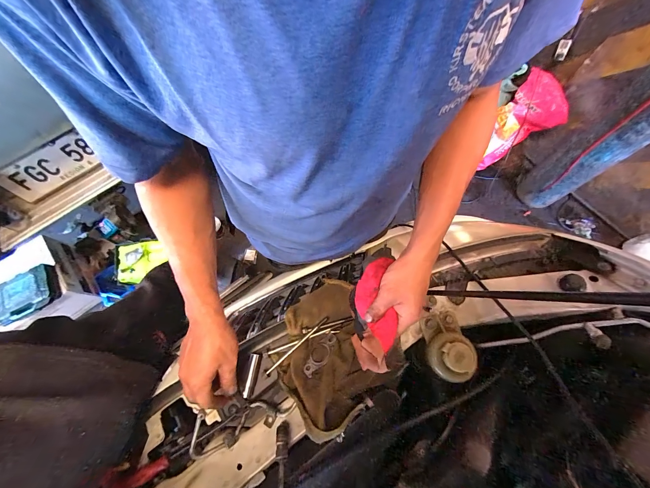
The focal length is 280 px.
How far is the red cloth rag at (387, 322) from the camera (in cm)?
41.1
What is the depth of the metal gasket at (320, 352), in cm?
45.5
